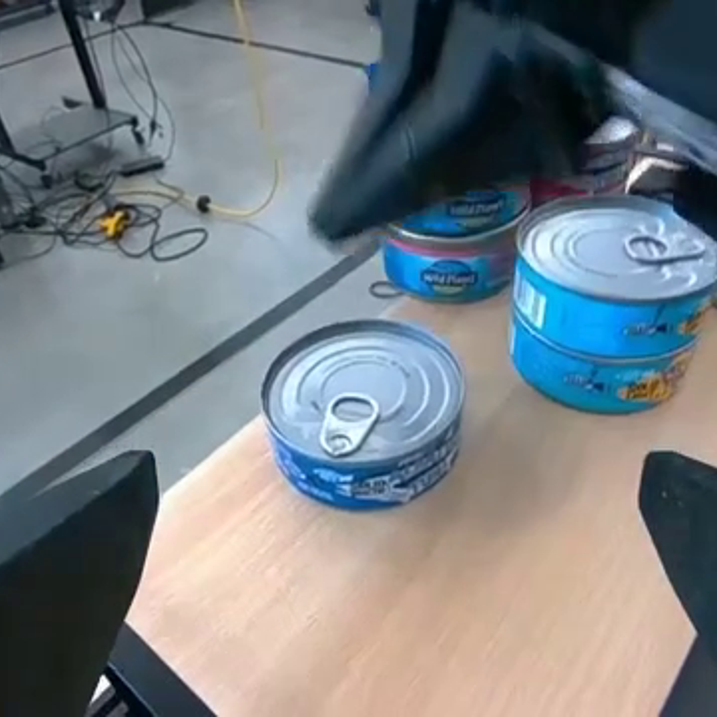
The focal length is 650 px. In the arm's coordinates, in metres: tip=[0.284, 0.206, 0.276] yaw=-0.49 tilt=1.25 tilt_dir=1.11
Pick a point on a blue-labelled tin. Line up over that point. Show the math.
Blue-labelled tin: at (620, 267)
Going straight down, the gripper lands: below the picture
Gap right in the picture ≈ 0.097 m
Gap up in the picture ≈ 0.157 m
Picture right, in the arm's axes = (cos(yaw), sin(yaw)) = (cos(-0.49), sin(-0.49)) = (0.882, -0.471)
Picture up, in the arm's axes = (-sin(yaw), cos(yaw)) = (0.471, 0.882)
Move = gap right × picture right + gap up × picture up = 0.097 × (0.882, -0.471) + 0.157 × (0.471, 0.882) = (0.160, 0.093) m
Goal = tip + move = (0.284, 0.206) + (0.160, 0.093) = (0.444, 0.299) m
Distance to move = √(0.160² + 0.093²) = 0.185 m
Lined up before moving (within 0.02 m)? 0.185 ≥ 0.02, so no
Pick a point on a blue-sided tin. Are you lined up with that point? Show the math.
Blue-sided tin: at (363, 387)
Going straight down, the gripper lands: below the picture
Gap right in the picture ≈ -0.012 m
Gap up in the picture ≈ 0.132 m
Picture right, in the arm's axes = (cos(yaw), sin(yaw)) = (cos(-0.49), sin(-0.49)) = (0.882, -0.471)
Picture up, in the arm's axes = (-sin(yaw), cos(yaw)) = (0.471, 0.882)
Move = gap right × picture right + gap up × picture up = -0.012 × (0.882, -0.471) + 0.132 × (0.471, 0.882) = (0.052, 0.122) m
Goal = tip + move = (0.284, 0.206) + (0.052, 0.122) = (0.336, 0.328) m
Distance to move = √(0.052² + 0.122²) = 0.133 m
Lined up (within 0.02 m)? 0.133 ≥ 0.02, so no
